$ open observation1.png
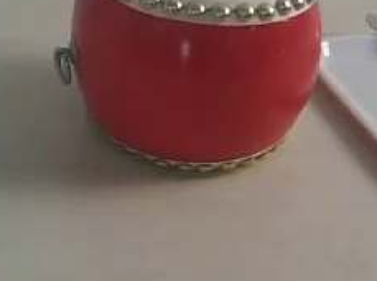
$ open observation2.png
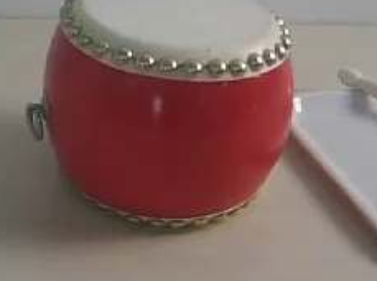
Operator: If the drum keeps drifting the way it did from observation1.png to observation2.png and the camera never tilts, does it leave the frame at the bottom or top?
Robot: Bottom
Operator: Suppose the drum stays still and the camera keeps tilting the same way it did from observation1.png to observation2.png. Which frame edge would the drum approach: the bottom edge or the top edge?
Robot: The bottom edge
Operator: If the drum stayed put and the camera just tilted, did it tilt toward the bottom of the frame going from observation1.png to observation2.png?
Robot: No
